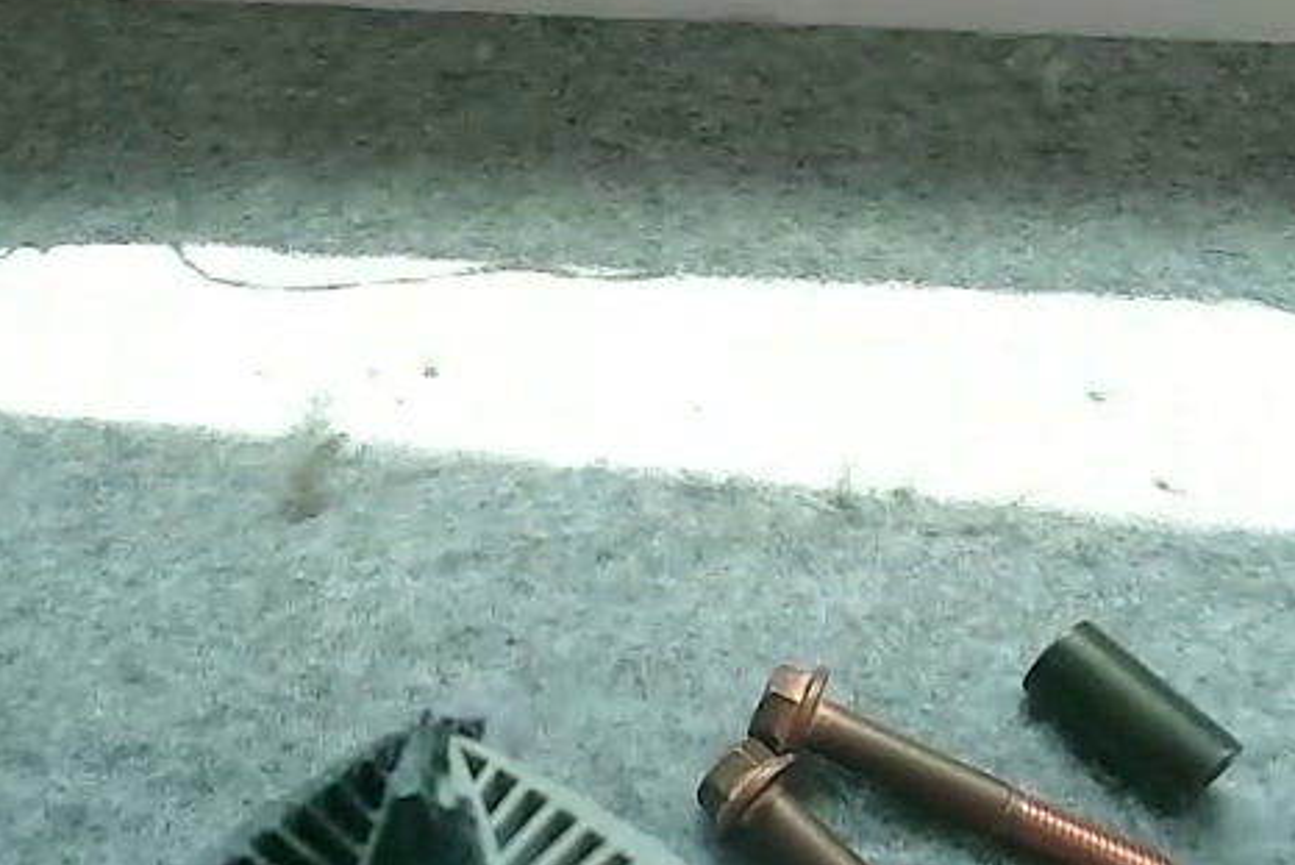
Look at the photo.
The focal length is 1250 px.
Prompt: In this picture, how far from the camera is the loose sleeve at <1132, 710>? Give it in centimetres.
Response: 22.5 centimetres

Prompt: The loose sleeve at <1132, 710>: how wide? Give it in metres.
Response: 0.019 metres

